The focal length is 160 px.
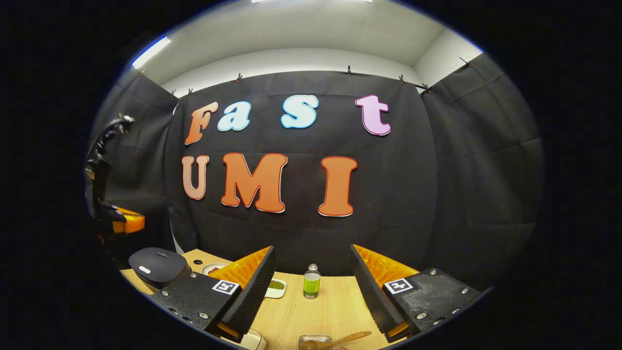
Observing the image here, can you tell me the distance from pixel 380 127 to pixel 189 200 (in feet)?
4.112

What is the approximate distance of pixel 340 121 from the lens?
744 millimetres

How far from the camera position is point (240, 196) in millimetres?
748

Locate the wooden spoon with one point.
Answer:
(339, 341)

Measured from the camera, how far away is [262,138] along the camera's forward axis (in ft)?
2.491

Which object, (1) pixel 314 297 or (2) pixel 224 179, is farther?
(2) pixel 224 179

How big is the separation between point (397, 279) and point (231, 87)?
1259 mm

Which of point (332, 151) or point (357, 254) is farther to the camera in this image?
point (332, 151)

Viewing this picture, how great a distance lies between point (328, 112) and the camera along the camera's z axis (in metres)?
0.752

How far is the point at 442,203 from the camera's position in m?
0.608

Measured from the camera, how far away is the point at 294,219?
721mm

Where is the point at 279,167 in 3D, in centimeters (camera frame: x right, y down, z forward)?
(-15.8, -5.8, 74.0)

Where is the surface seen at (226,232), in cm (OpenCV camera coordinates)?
(-48.2, 34.3, 74.3)

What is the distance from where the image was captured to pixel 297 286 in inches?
21.67

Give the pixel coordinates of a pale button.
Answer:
(145, 269)

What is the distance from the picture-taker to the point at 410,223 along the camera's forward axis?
0.670m

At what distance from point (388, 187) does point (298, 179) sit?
0.446 metres

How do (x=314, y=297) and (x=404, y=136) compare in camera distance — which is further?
(x=404, y=136)

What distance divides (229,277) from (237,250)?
0.843 meters
